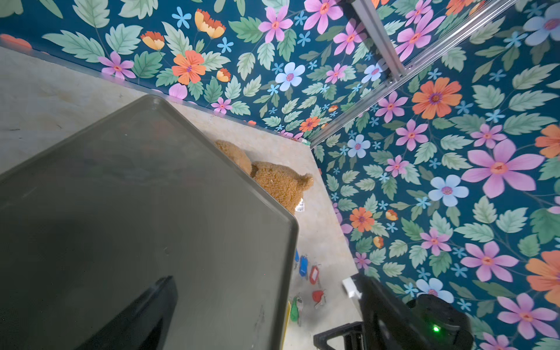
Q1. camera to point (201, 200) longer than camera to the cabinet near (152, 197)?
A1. Yes.

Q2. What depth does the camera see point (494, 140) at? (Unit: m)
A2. 0.528 meters.

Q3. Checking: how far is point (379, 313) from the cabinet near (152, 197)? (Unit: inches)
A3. 5.8 inches.

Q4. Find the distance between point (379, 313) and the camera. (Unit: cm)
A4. 8.1 centimeters.

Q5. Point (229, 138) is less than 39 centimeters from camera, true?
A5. No.

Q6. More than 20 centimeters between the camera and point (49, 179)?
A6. No.

